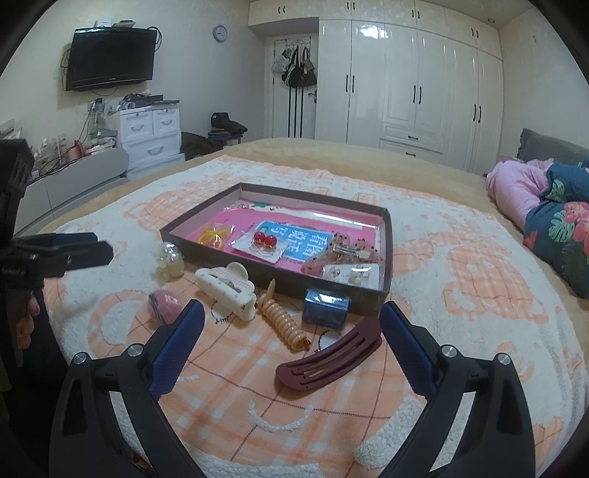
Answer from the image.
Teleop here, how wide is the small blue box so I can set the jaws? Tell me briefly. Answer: Somewhere near 0.042 metres.
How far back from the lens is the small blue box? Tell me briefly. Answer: Roughly 0.201 metres.
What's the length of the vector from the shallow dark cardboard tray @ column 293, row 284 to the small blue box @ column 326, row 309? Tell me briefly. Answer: It's about 0.048 metres.
